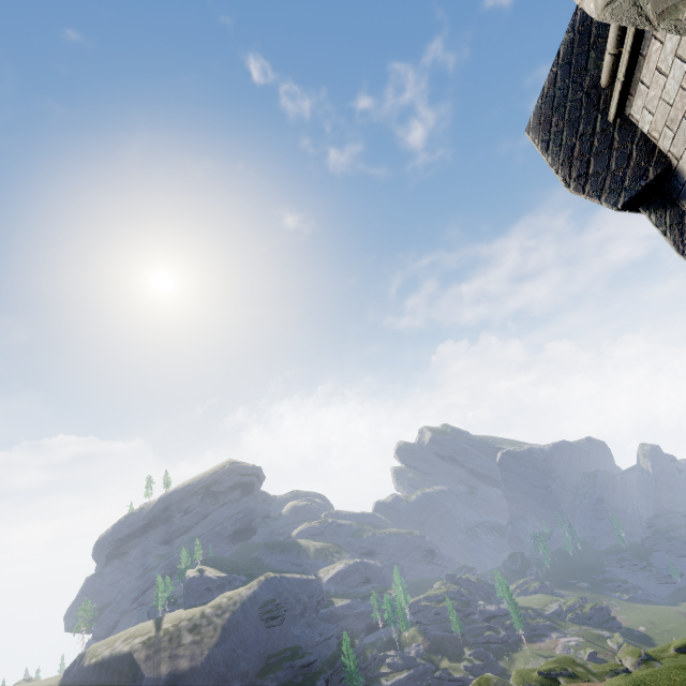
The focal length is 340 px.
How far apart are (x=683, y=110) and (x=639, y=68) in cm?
61

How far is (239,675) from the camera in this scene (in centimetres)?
7794

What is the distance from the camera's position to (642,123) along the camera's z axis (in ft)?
10.9

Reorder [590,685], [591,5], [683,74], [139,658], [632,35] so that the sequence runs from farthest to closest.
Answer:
[139,658] → [590,685] → [632,35] → [683,74] → [591,5]

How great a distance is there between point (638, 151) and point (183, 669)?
10935cm

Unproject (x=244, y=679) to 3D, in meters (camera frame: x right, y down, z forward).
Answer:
(-22.27, 76.29, 77.88)

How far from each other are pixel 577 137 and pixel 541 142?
1.57ft

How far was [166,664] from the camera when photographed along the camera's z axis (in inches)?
2990

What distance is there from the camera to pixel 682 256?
3352 mm

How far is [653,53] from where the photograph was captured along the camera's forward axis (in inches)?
113

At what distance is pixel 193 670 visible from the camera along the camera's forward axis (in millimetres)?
75062

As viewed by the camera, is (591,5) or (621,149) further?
(621,149)

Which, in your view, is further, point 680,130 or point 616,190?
point 616,190

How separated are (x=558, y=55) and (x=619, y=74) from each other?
1258 millimetres

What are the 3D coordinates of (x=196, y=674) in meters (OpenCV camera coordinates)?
(-31.75, 72.00, 74.44)

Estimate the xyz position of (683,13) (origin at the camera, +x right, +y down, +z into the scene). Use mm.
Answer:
(2110, -2044, 2127)

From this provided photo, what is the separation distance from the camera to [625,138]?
3510mm

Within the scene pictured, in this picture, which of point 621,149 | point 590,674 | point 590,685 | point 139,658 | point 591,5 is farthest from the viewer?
point 139,658

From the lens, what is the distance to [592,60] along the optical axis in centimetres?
374

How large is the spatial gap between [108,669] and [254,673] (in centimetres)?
3285

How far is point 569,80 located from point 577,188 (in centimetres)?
125

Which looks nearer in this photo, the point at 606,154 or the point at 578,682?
the point at 606,154

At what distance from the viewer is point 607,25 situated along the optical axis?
3.59m
